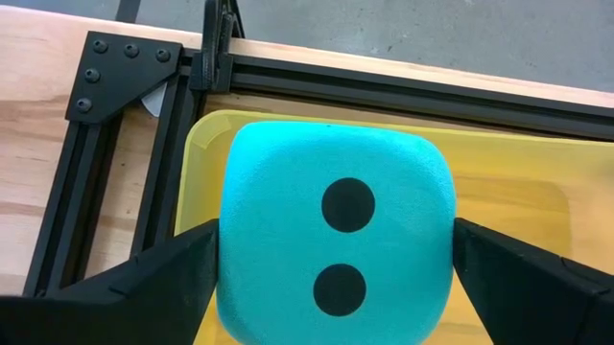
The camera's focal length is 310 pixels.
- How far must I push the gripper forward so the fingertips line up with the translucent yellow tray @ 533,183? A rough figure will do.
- That'd be 105 millimetres.
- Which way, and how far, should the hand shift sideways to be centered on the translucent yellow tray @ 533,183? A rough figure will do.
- Estimate: 147 millimetres right.
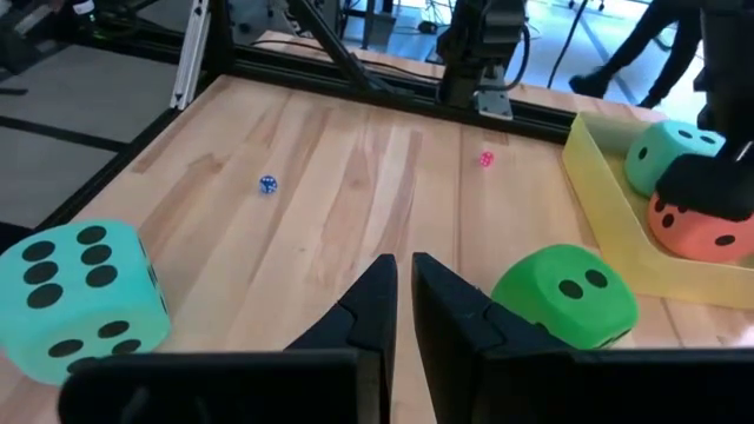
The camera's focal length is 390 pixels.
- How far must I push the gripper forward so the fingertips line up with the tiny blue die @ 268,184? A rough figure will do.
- That'd be 303 millimetres.
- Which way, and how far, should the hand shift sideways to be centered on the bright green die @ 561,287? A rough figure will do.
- Estimate: 126 millimetres right.
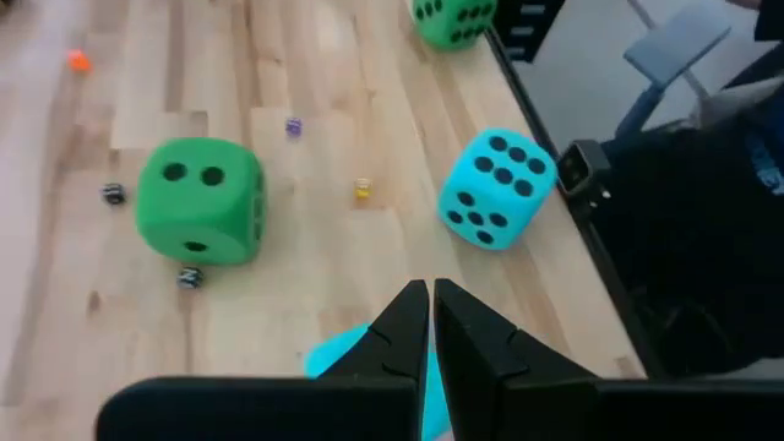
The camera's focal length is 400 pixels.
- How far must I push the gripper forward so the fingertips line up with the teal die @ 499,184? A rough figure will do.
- That'd be 221 millimetres.
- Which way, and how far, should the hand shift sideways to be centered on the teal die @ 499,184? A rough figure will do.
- Estimate: 74 millimetres right.
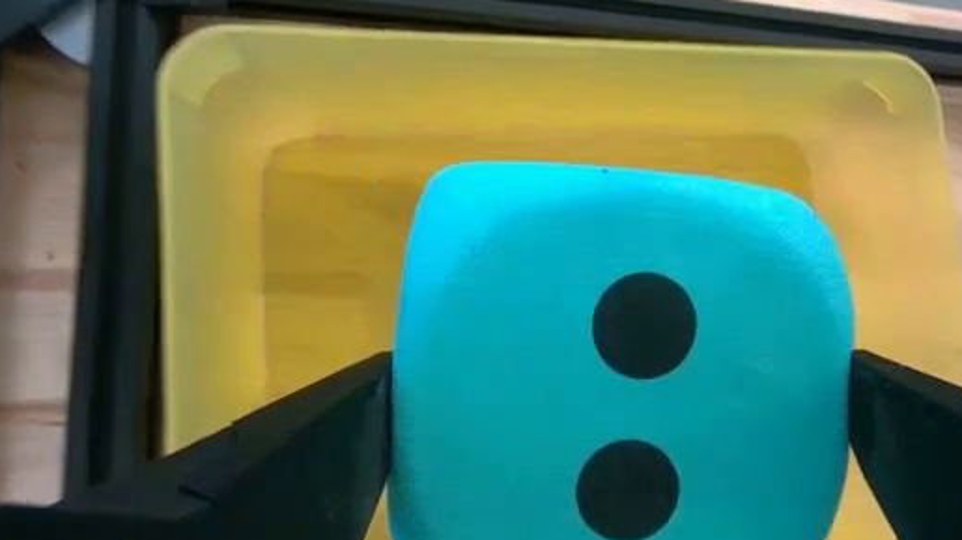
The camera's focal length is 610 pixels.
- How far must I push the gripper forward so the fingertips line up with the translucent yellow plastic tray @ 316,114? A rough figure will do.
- That'd be 125 millimetres.
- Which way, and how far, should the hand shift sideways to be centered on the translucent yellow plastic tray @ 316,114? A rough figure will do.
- Estimate: 101 millimetres left.
